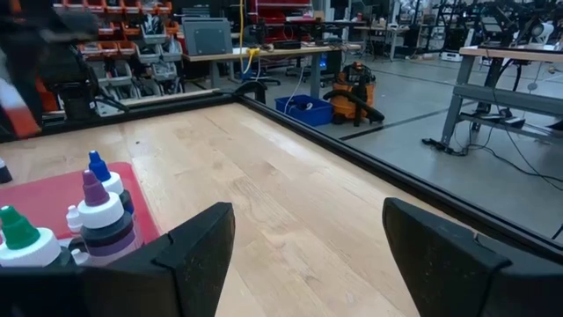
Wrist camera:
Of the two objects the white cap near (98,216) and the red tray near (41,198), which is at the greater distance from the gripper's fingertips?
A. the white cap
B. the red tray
B
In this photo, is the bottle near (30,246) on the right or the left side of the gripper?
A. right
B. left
B
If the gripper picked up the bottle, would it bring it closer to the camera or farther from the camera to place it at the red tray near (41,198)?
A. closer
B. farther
B
